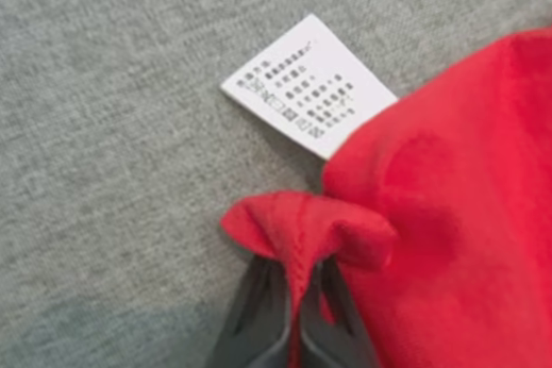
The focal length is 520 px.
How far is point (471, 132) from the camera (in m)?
0.107
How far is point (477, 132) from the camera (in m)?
0.108
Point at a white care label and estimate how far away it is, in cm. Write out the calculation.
Location: (308, 85)
Opposite edges: (265, 49), (349, 135)
Size in the image = √((349 − 265)² + (135 − 49)²) = 120 px
Real size ≈ 2.4 cm
Depth = focal length × real size ÷ size in the image = 520 × 2.4 ÷ 120 = 10.4 cm
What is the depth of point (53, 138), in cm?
9.2
